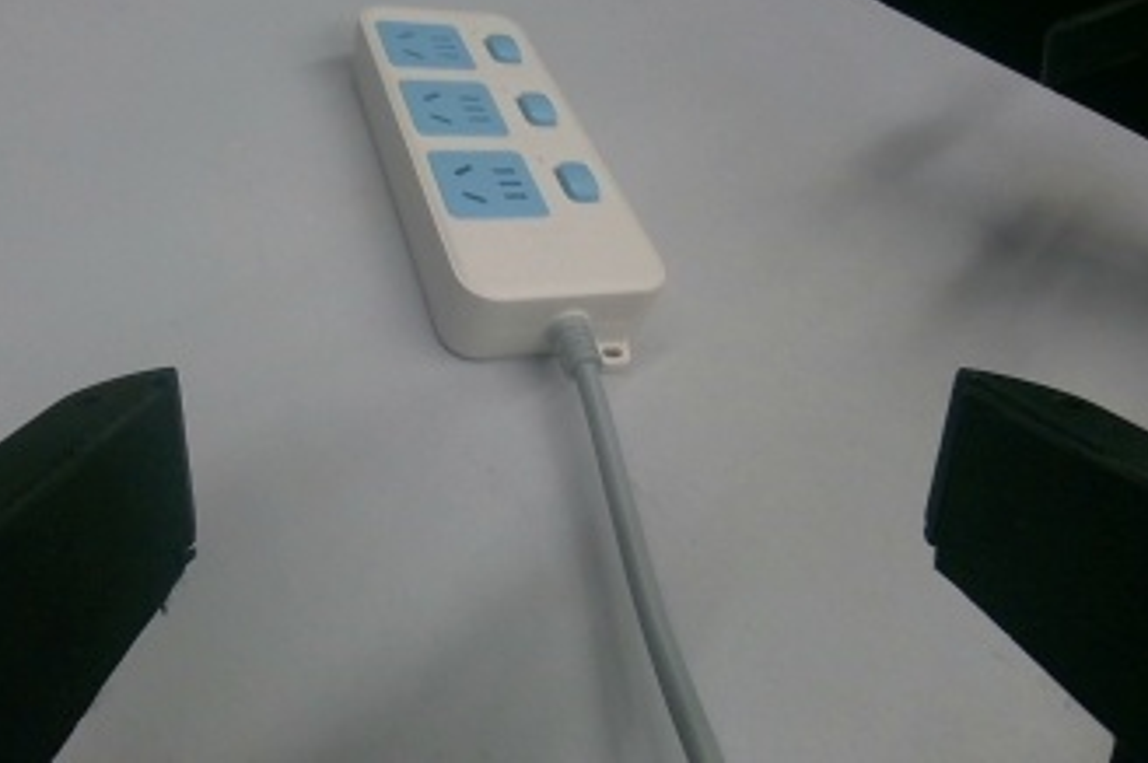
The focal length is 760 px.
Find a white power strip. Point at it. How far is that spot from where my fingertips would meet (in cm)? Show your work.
Where the fingertips would meet: pixel (555, 393), depth ≈ 11.4 cm
White power strip: pixel (533, 250), depth ≈ 23.3 cm
Ahead = object depth - fingertip depth = 23.3 - 11.4 = 11.9 cm
Right of the fingertips ≈ 0.4 cm
Down from the fingertips ≈ -3.6 cm
Straight-line distance = sqrt(ahead^2 + right^2 + down^2) = sqrt(11.9^2 + 0.4^2 + (-3.6)^2) = 12.4 cm
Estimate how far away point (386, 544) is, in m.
0.192
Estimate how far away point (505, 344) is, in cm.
23.1
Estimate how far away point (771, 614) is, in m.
0.203
